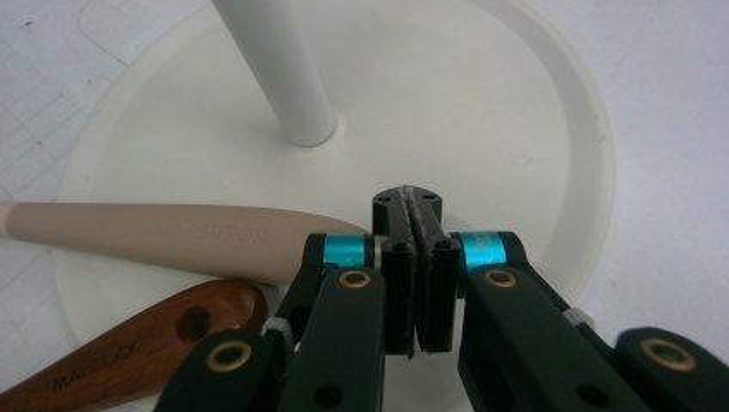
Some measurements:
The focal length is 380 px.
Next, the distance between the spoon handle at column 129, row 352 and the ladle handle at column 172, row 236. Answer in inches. 1.3 inches
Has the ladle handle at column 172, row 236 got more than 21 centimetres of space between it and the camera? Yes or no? no
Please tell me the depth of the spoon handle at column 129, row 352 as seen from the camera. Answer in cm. 9.8 centimetres
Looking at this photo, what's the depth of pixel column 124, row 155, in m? 0.151 metres
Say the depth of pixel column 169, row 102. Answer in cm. 16.2 centimetres
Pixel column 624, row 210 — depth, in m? 0.122 metres
